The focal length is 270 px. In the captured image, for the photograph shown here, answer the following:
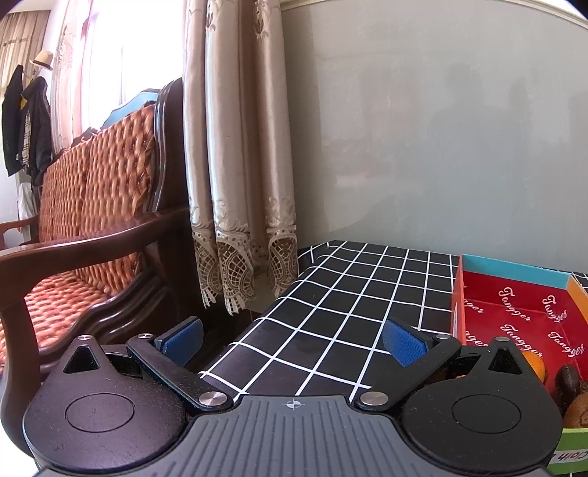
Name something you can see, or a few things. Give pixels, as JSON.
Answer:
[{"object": "red box", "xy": [458, 312]}, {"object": "lace curtain", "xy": [239, 184]}]

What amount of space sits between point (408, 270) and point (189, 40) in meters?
0.59

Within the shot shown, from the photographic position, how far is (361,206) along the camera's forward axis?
52.7 cm

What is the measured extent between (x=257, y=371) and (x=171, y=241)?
43.6 cm

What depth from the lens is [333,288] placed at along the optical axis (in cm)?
35.1

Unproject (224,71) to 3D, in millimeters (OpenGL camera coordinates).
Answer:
(-123, 324, -400)

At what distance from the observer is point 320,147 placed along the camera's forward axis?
52.5cm

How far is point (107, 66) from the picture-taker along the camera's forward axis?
92.1 centimetres

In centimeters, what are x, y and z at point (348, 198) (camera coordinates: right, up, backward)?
(11.1, 10.9, -53.3)

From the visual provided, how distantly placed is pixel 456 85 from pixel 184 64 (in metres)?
0.52

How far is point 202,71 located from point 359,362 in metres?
0.53

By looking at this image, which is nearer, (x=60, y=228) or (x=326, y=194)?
(x=326, y=194)

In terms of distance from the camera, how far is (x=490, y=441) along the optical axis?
0.04 m

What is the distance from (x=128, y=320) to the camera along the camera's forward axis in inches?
19.59

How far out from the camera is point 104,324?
0.46 meters

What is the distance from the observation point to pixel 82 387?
0.169ft

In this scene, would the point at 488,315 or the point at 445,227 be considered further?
the point at 445,227

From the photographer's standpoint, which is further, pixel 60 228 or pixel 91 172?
pixel 60 228
